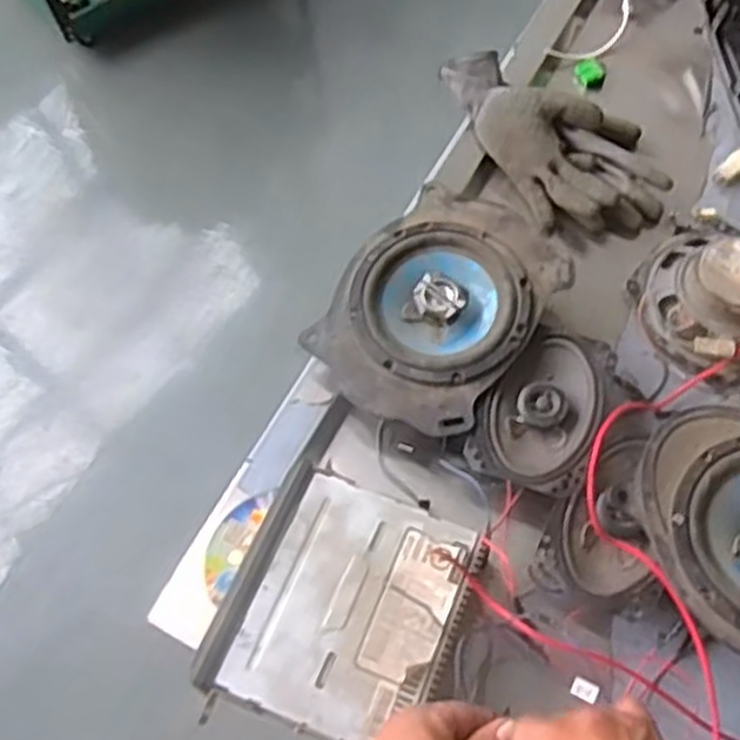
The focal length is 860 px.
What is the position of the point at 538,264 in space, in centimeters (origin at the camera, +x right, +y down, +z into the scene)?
(15.9, -9.9, 77.9)

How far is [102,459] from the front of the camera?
170.4 centimetres

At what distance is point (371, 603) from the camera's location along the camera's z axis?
668mm

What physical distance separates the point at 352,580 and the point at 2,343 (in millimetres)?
1406

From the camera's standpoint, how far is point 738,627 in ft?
2.068

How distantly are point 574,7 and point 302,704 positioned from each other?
0.781 m

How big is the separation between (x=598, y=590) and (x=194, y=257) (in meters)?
1.390

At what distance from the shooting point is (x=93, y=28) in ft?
7.019

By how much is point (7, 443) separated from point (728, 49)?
1.445 meters

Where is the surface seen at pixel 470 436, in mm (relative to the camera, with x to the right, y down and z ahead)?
(88, 54, 728)

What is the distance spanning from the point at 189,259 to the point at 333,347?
118.5cm

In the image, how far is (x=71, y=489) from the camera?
167.7 cm

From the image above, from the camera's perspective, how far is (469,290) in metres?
0.775

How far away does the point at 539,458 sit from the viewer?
28.08 inches

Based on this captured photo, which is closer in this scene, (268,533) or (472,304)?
(268,533)

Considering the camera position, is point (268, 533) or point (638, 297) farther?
point (638, 297)

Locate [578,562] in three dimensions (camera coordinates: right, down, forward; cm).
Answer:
(17.1, 15.3, 69.2)

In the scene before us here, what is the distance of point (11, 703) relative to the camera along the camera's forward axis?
153.0 cm

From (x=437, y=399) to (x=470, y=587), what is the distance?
0.516 ft

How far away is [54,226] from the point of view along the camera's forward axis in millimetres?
2010
